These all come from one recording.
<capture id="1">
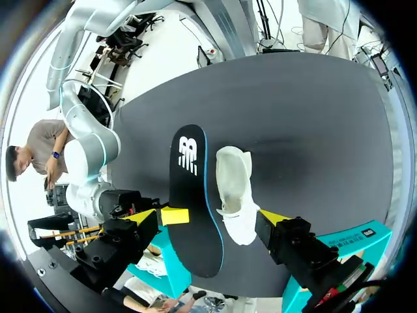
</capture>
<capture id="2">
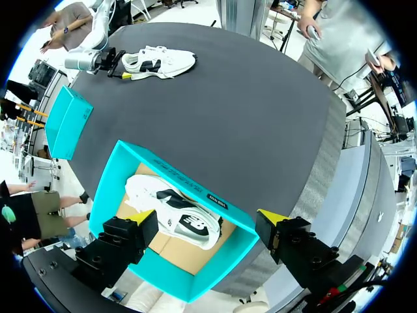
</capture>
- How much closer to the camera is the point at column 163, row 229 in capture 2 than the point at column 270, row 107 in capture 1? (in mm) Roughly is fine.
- 91 mm
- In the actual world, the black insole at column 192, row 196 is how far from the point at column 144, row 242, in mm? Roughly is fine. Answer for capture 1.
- 119 mm
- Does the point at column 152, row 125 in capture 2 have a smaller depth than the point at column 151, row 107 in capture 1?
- yes
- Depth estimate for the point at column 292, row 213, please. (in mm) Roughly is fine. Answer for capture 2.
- 355 mm
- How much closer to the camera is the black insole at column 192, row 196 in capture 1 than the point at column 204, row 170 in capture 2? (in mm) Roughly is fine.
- 199 mm
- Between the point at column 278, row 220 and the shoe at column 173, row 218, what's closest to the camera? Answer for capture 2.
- the point at column 278, row 220
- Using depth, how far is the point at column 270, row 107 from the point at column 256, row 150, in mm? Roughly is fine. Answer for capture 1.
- 145 mm
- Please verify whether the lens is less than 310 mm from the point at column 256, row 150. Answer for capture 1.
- no
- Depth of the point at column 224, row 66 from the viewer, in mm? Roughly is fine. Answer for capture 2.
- 417 mm
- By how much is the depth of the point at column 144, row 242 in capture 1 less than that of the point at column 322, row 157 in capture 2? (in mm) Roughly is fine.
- 287 mm
